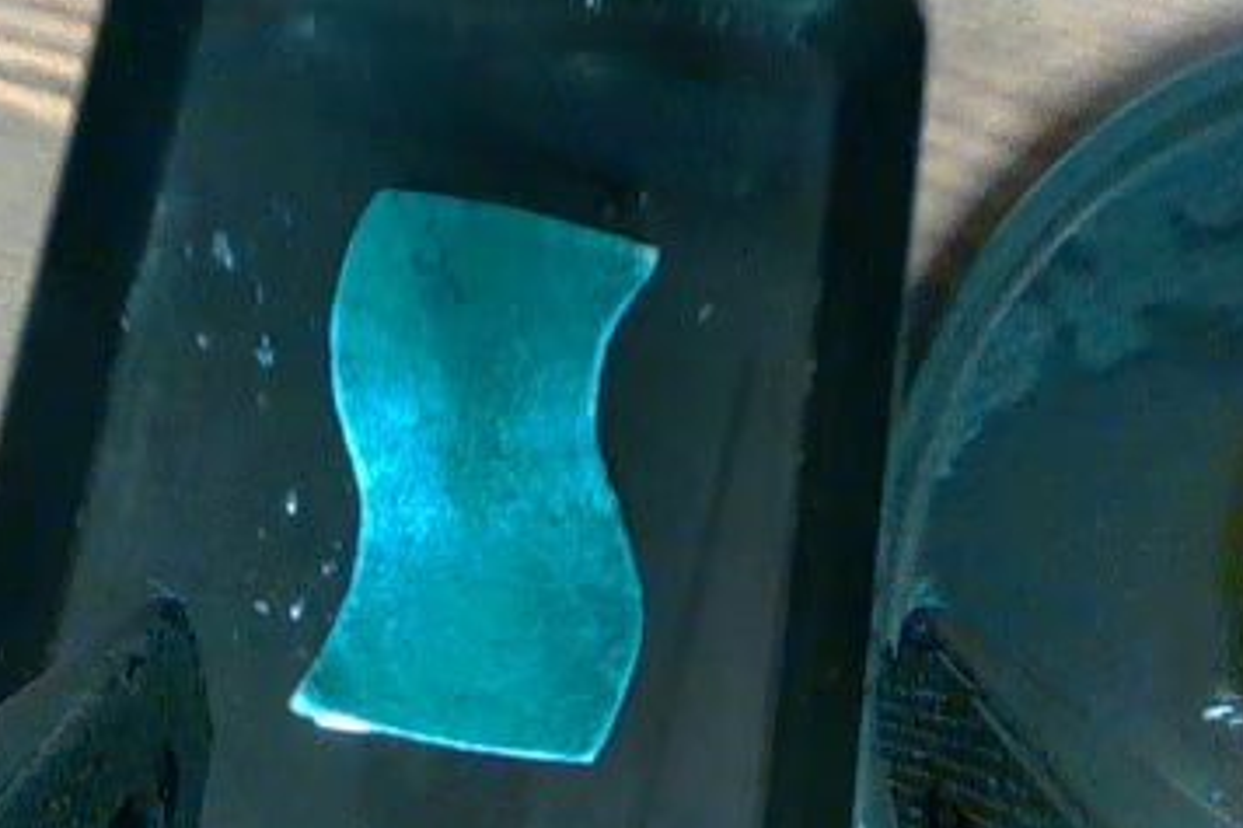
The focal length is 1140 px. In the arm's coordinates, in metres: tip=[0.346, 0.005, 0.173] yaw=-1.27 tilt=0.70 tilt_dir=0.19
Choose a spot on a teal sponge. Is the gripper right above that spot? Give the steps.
Teal sponge: pixel (480, 473)
Spot straight below the gripper: (478, 587)
Offset right in the image: about 0.000 m
Offset up in the image: about 0.023 m
Image right, in the arm's axes = (cos(yaw), sin(yaw)) = (cos(-1.27), sin(-1.27)) = (0.296, -0.955)
Image up, in the arm's axes = (-sin(yaw), cos(yaw)) = (0.955, 0.296)
Move = offset right * image right + offset up * image up = 0.000 * (0.296, -0.955) + 0.023 * (0.955, 0.296) = (0.022, 0.007) m
Target = tip + move = (0.346, 0.005) + (0.022, 0.007) = (0.368, 0.012) m
Length of the move = sqrt(0.022^2 + 0.007^2) = 0.023 m
Lined up (within 0.02 m)? 0.023 >= 0.02, so no
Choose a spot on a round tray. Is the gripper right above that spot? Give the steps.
Round tray: pixel (1098, 333)
Spot straight below the gripper: (478, 587)
Offset right in the image: about 0.158 m
Offset up in the image: about 0.061 m
Image right, in the arm's axes = (cos(yaw), sin(yaw)) = (cos(-1.27), sin(-1.27)) = (0.296, -0.955)
Image up, in the arm's axes = (-sin(yaw), cos(yaw)) = (0.955, 0.296)
Move = offset right * image right + offset up * image up = 0.158 * (0.296, -0.955) + 0.061 * (0.955, 0.296) = (0.105, -0.133) m
Target = tip + move = (0.346, 0.005) + (0.105, -0.133) = (0.451, -0.128) m
Length of the move = sqrt(0.105^2 + (-0.133)^2) = 0.169 m
Lined up (within 0.02 m)? 0.169 >= 0.02, so no
